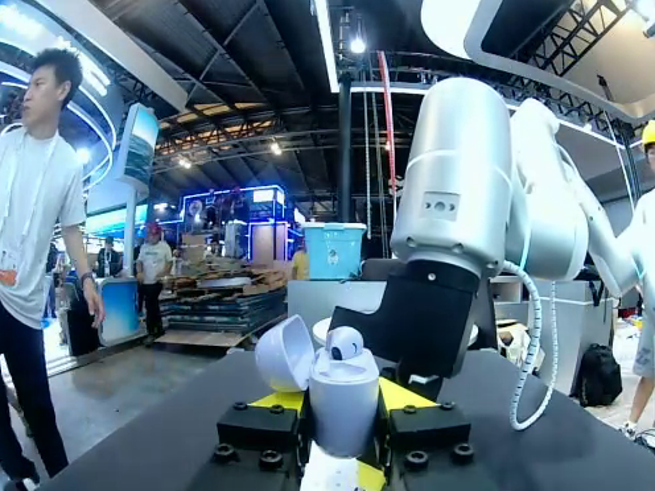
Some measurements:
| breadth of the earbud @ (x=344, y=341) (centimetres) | 1.3 |
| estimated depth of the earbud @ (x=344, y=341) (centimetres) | 10.1 |
